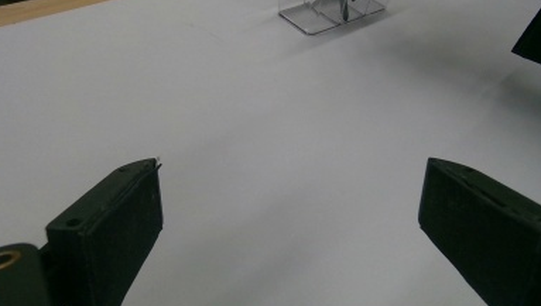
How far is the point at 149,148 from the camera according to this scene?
0.714ft

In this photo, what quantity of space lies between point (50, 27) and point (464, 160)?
402 millimetres

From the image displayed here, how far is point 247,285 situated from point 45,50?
28.8 centimetres

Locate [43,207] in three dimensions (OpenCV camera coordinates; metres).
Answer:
(-0.141, 0.034, 0.183)

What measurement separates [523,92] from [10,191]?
42.1 centimetres

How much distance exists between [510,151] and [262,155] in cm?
19.3

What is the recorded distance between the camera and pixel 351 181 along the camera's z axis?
0.213 meters

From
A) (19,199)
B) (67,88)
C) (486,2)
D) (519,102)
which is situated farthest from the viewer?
(486,2)

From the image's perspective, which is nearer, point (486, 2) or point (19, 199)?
point (19, 199)

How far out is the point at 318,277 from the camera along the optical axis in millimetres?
170

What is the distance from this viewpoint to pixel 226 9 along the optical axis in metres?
0.349

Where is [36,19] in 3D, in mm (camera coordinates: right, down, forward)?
(-274, -157, 346)

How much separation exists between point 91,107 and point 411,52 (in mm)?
306

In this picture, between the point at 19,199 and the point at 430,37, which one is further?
the point at 430,37

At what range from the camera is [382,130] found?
9.71 inches

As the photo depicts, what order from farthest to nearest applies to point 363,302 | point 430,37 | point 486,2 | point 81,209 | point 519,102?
point 486,2, point 430,37, point 519,102, point 363,302, point 81,209

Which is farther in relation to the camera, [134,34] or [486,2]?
[486,2]

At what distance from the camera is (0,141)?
212mm

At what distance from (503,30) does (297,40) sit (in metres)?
0.246

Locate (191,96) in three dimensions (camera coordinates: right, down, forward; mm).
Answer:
(-66, -47, 255)

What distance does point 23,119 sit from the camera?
0.743ft

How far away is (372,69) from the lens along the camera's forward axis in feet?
0.970

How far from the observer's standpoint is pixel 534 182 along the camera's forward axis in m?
0.225
